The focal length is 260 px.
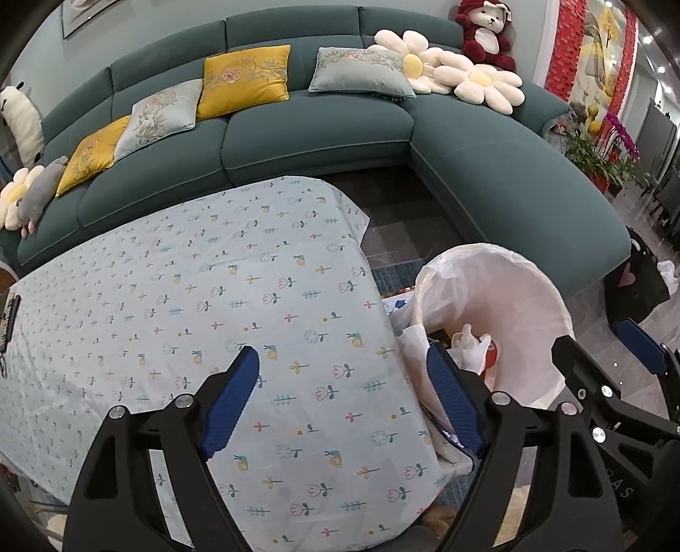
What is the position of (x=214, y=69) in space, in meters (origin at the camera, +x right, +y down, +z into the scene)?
(-0.574, -0.932, 0.805)

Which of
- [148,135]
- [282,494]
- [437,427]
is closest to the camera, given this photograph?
[282,494]

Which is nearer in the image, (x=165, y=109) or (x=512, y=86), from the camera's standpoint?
(x=165, y=109)

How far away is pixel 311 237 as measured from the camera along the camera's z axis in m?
0.381

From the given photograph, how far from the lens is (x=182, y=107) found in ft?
2.508

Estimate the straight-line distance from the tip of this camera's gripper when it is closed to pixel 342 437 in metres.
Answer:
0.159

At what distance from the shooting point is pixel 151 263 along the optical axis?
0.361 meters

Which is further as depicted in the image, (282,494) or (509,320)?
(509,320)

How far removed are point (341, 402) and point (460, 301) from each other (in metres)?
0.281

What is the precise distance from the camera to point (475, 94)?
90.3cm

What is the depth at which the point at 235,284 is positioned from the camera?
33.4 centimetres

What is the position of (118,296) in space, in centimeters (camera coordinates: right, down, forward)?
(-37.4, 3.6, 32.0)

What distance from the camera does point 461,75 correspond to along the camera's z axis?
36.89 inches

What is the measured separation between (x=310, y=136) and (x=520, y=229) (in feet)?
2.255

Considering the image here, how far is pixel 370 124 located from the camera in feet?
2.638

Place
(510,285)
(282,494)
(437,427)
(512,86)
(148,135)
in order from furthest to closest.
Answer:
(512,86) → (148,135) → (510,285) → (437,427) → (282,494)

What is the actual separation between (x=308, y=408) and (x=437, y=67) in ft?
5.113

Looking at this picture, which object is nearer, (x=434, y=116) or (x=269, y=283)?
(x=269, y=283)

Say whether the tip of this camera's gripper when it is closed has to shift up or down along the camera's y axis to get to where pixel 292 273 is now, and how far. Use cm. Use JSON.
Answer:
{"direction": "up", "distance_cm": 3.7}

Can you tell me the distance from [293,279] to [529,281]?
0.352 metres

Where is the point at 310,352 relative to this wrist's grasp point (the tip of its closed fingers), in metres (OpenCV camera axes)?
(-0.034, 0.051, 0.150)

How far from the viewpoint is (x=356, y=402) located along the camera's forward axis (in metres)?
0.247

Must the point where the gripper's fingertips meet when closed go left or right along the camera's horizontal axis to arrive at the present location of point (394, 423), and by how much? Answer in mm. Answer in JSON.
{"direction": "right", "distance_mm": 55}

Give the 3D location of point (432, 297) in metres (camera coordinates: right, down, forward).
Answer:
(0.131, 0.031, 0.358)

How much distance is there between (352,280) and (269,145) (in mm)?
655

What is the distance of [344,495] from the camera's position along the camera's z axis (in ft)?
0.617

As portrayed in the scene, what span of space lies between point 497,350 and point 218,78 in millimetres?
1335
